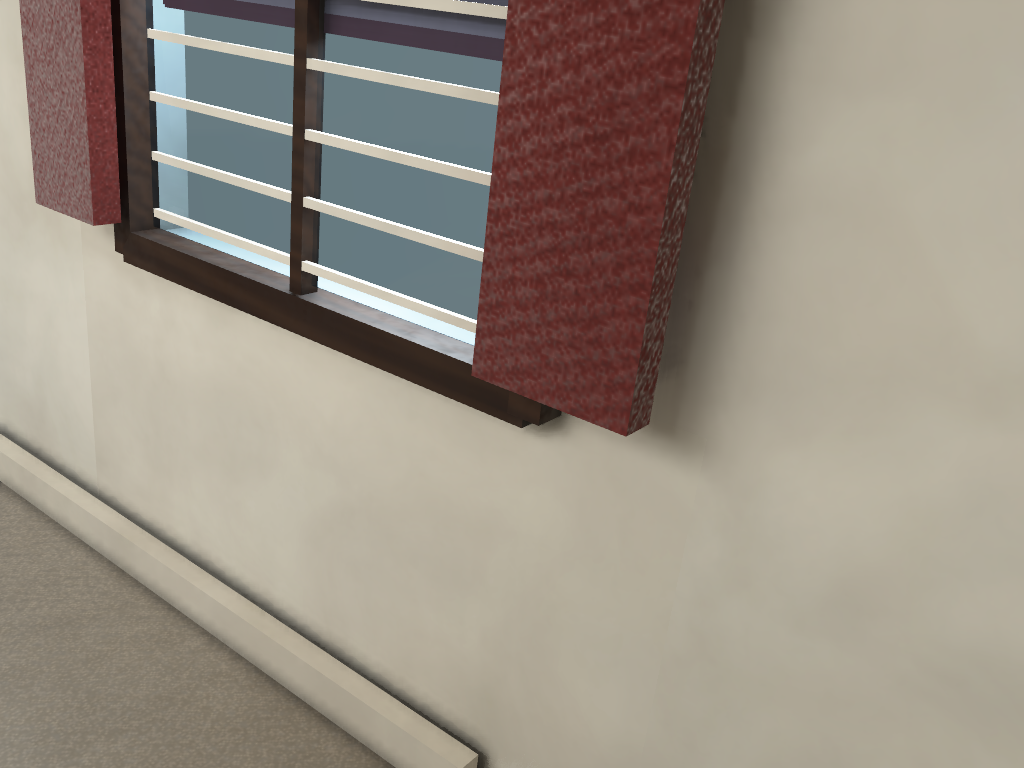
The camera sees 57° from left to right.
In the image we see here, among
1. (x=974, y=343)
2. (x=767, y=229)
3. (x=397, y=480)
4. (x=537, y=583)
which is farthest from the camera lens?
(x=397, y=480)

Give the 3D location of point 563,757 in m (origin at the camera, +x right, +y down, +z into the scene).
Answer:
(0.089, 0.647, 1.631)

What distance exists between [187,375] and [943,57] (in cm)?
160.5

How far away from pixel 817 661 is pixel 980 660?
0.690 feet

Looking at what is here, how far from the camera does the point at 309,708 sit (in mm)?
1931

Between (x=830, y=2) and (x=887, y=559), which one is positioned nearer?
(x=830, y=2)

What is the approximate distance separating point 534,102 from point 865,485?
0.635 metres

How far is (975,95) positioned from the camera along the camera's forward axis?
1.008 meters

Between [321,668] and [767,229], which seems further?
[321,668]

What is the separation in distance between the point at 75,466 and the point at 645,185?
195.0cm

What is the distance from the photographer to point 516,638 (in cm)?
163.1

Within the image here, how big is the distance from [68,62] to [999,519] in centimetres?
174.6

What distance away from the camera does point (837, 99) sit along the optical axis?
3.590 ft

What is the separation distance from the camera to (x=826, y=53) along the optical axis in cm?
108.9

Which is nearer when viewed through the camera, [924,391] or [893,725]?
[924,391]

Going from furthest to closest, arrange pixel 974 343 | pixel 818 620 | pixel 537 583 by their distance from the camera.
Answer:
pixel 537 583
pixel 818 620
pixel 974 343

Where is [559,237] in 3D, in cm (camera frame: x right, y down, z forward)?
(6.1, -18.7, 120.1)

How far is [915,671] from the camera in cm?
120.4

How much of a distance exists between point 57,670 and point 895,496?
1685 millimetres

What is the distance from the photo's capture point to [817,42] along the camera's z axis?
1.093 metres

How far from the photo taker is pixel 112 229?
2099 mm

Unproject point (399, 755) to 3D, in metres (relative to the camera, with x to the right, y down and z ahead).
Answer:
(-0.214, 0.708, 1.793)

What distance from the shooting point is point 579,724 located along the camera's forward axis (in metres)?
1.589
